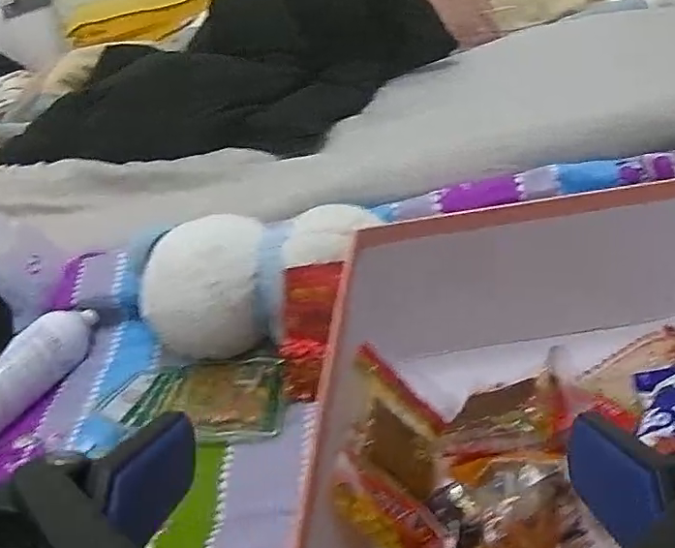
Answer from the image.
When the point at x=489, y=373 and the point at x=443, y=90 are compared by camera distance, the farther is the point at x=443, y=90.
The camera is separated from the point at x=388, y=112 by 90 cm.
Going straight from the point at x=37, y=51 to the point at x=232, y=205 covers 169 cm.
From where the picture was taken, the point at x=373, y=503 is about 35 cm away.
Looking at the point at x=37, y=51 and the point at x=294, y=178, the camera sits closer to the point at x=294, y=178.
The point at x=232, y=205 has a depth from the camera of 75 cm.
